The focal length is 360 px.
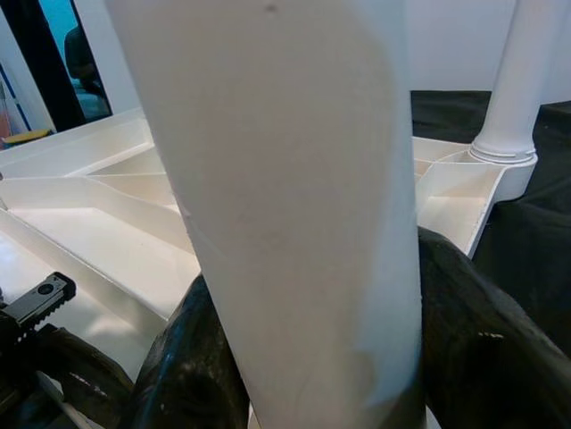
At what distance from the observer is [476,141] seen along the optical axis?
0.344 m

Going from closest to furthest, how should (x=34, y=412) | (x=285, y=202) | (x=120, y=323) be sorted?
1. (x=285, y=202)
2. (x=34, y=412)
3. (x=120, y=323)

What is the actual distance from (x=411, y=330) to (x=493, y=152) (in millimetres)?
330

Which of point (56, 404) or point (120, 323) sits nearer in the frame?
point (56, 404)

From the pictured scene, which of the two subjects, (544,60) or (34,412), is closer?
(34,412)

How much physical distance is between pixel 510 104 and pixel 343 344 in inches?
13.47

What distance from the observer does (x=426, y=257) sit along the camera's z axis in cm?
6.7

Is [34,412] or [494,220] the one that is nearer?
[34,412]

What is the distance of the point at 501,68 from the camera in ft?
1.041

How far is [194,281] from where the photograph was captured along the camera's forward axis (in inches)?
2.86

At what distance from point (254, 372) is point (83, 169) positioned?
475mm

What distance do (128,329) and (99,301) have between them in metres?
0.036

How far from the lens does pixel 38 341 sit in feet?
0.560

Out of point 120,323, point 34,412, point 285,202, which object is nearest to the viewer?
point 285,202

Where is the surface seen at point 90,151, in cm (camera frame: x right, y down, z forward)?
(-25.7, -7.6, 47.4)

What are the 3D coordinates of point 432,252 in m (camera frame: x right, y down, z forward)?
(0.027, 0.008, 0.068)

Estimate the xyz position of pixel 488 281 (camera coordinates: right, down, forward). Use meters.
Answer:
(0.035, 0.012, 0.062)

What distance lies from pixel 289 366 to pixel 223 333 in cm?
1.2

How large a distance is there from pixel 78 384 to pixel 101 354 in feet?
0.052

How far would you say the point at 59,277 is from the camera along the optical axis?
19.9 cm

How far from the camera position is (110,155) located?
49.0 cm

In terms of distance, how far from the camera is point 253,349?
0.193ft

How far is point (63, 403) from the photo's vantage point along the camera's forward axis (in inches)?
6.73
